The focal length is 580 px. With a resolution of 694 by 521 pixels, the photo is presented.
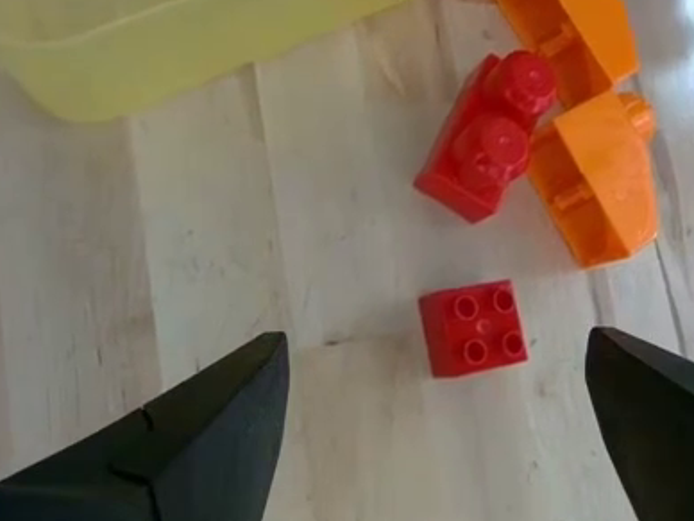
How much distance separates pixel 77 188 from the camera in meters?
0.202

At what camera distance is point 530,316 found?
238 mm

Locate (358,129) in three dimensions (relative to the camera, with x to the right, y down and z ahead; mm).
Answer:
(5, -52, 234)

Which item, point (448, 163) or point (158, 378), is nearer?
point (158, 378)

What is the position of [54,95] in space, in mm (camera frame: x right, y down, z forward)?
(-84, -48, 176)

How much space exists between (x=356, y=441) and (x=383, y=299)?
53 millimetres

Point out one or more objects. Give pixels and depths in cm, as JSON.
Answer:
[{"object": "small red square plastic brick", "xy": [473, 328], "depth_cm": 21.0}]

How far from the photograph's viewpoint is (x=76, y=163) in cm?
20.4

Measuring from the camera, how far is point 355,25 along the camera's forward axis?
0.797ft

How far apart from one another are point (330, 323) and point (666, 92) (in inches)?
8.37

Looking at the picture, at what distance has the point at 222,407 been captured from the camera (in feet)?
0.251

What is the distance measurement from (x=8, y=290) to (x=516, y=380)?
0.182 m

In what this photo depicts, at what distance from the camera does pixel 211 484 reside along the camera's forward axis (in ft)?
0.242

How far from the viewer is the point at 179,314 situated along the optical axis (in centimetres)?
20.3

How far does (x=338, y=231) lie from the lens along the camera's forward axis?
0.732ft

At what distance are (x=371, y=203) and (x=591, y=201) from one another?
8.9 cm

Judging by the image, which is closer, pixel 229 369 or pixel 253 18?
pixel 229 369
